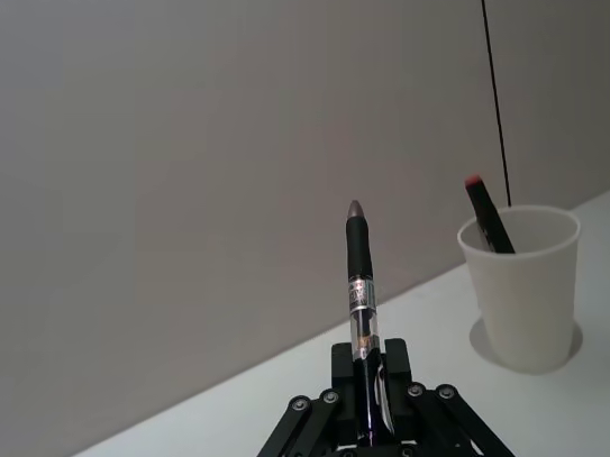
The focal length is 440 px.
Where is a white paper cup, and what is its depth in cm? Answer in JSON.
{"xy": [526, 286], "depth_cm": 30.9}
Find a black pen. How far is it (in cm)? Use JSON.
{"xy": [374, 432], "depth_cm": 14.4}
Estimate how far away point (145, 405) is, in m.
0.391
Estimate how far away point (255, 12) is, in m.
0.373
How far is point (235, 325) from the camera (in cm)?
41.9
